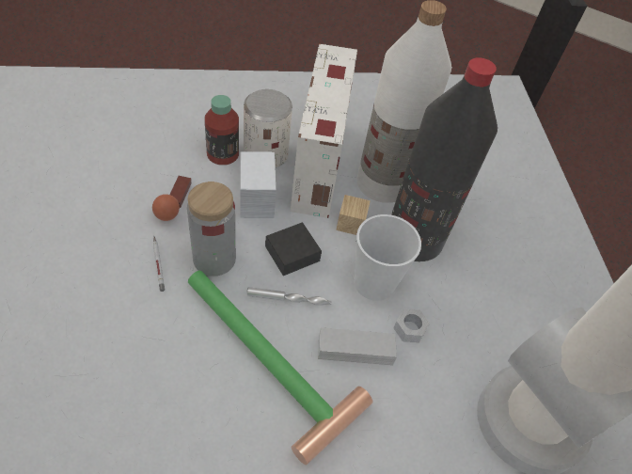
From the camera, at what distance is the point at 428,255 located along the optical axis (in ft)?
2.806

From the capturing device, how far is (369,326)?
79.1 centimetres

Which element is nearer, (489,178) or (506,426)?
(506,426)

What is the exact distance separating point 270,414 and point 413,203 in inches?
12.89

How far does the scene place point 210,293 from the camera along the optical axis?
767mm

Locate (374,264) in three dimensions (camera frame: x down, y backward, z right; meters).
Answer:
(0.035, -0.735, 0.073)

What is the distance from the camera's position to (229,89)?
1058mm

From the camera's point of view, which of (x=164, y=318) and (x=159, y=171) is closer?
(x=164, y=318)

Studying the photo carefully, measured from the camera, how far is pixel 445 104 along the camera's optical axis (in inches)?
26.70

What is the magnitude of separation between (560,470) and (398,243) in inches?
12.97

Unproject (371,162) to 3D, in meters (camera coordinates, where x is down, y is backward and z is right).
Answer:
(-0.112, -0.880, 0.082)

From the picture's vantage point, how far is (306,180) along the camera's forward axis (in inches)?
32.94

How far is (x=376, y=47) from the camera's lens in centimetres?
221.1

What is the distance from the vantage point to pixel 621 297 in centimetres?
50.0

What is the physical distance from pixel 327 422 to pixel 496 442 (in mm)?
197

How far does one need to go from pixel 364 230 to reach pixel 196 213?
22.3 centimetres

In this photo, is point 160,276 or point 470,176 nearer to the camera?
point 470,176
